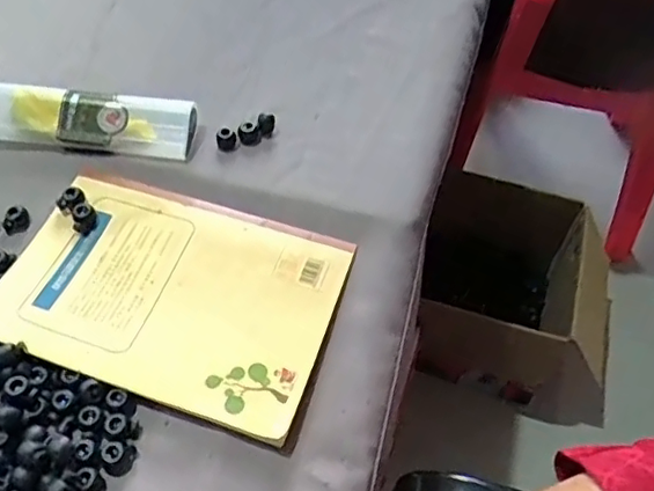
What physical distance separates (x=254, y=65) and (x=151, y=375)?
0.282 m

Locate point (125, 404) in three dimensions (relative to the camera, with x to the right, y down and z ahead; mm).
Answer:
(-116, 92, 383)

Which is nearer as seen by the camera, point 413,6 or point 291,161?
point 291,161

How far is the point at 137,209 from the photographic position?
46.3cm

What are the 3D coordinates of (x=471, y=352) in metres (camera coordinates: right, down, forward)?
(0.187, 0.139, 0.885)

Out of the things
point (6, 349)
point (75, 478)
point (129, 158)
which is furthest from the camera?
point (129, 158)

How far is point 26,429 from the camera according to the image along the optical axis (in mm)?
364

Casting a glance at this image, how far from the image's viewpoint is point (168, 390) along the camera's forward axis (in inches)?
15.17

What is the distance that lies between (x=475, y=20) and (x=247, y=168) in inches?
10.48

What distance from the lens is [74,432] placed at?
373 millimetres

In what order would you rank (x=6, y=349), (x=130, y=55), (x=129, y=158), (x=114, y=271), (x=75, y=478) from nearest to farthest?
(x=75, y=478)
(x=6, y=349)
(x=114, y=271)
(x=129, y=158)
(x=130, y=55)

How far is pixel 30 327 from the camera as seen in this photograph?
0.406 metres

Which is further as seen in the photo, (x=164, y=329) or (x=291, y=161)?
(x=291, y=161)

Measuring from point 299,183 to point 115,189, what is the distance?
131 millimetres

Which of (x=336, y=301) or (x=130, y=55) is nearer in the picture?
(x=336, y=301)

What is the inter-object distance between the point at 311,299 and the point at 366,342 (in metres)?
0.043

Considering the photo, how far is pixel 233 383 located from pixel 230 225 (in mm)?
117

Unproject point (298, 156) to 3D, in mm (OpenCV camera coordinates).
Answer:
(-21, -65, 493)

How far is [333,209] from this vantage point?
0.462 meters

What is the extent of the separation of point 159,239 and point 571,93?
65.0cm

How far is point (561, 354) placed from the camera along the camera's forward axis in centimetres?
84.2

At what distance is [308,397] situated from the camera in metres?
0.390

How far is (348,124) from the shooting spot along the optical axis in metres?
0.511
